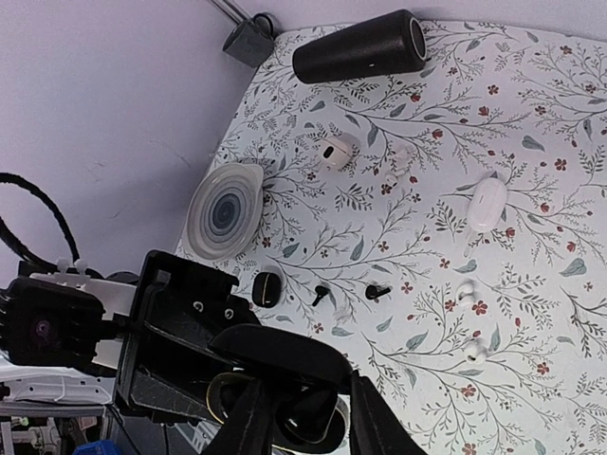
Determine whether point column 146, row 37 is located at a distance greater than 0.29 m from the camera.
Yes.

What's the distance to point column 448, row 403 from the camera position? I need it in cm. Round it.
Around 31 cm.

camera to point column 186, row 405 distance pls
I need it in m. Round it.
Around 0.12 m.

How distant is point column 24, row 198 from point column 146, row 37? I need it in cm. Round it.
Around 39 cm.

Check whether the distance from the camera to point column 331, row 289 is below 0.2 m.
No.

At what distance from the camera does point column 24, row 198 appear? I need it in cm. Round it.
Around 43 cm.

